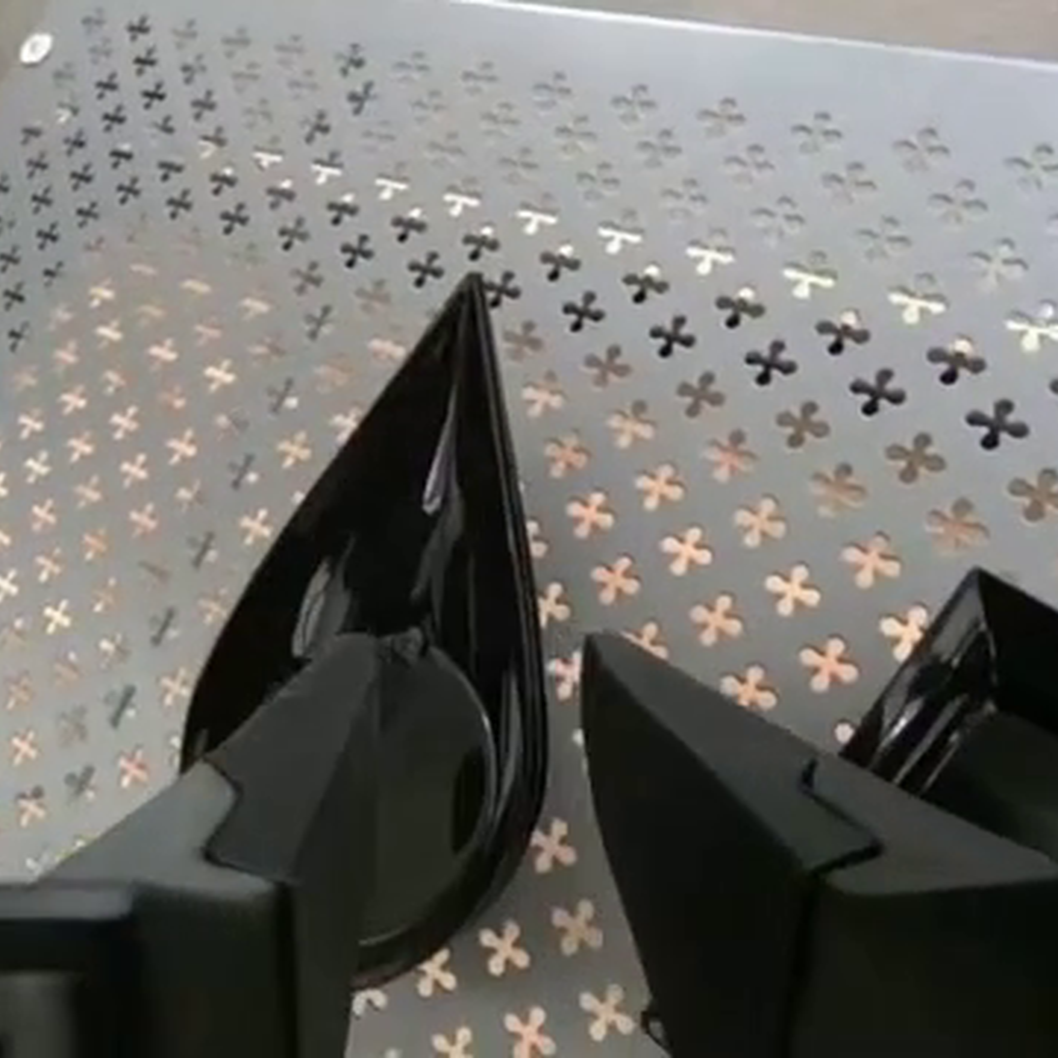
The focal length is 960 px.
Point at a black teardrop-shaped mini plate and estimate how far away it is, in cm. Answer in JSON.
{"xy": [398, 559], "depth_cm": 13.5}
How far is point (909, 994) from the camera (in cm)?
5.1
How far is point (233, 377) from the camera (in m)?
0.186
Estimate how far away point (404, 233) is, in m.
0.181
